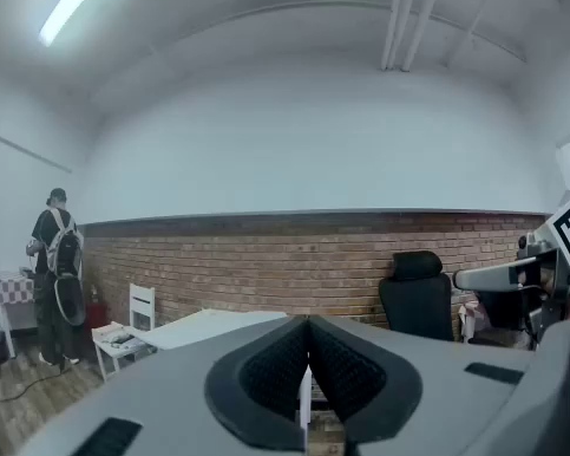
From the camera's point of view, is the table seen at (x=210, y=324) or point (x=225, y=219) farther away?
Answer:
Point (x=225, y=219)
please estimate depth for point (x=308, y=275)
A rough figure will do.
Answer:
113 cm
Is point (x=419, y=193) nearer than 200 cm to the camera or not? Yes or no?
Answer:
Yes
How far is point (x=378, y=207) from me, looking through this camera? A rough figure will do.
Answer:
98 cm
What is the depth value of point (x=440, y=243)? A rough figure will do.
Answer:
98 cm
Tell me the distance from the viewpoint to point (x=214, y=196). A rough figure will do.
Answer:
121 cm
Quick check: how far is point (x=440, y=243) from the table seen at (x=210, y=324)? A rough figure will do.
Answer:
160 cm
